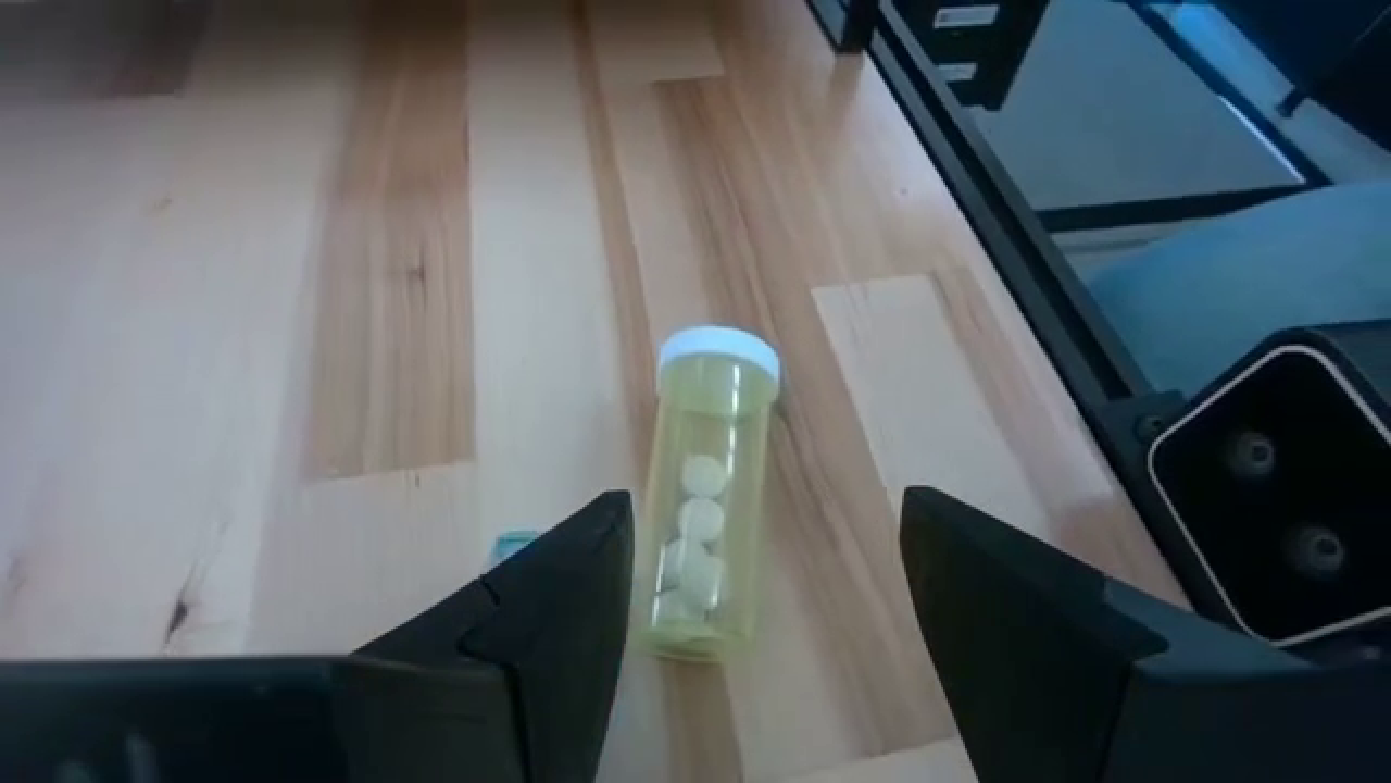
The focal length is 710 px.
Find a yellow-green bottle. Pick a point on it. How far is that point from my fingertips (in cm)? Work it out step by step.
Where the fingertips would meet: at (768, 521), depth ≈ 11.0 cm
Yellow-green bottle: at (718, 366), depth ≈ 14.5 cm
Forward = object depth − fingertip depth = 14.5 − 11.0 = 3.5 cm
Right of the fingertips ≈ -0.7 cm
Down from the fingertips ≈ -2.6 cm
Straight-line distance = √(forward² + right² + down²) = √(3.5² + (-0.7)² + (-2.6)²) = 4.4 cm
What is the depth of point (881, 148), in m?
0.223
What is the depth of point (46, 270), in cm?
18.0
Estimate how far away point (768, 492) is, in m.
0.153
